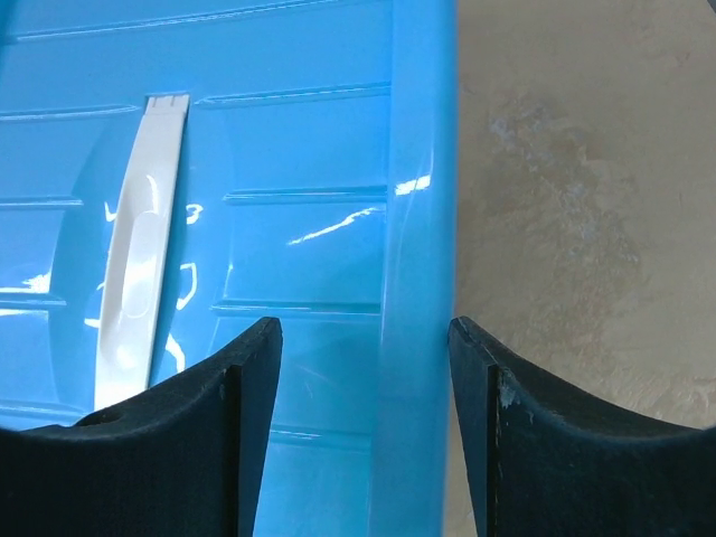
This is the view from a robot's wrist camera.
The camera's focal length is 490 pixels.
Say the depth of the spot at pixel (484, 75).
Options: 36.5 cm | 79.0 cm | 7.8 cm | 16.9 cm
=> 36.5 cm
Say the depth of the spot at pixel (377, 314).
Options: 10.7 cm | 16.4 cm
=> 16.4 cm
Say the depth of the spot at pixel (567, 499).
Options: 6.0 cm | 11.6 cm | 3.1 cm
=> 6.0 cm
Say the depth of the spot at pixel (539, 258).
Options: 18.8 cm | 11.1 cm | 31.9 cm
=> 31.9 cm
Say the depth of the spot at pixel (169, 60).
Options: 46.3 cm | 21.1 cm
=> 21.1 cm
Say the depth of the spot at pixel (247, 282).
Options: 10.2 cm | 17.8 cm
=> 17.8 cm
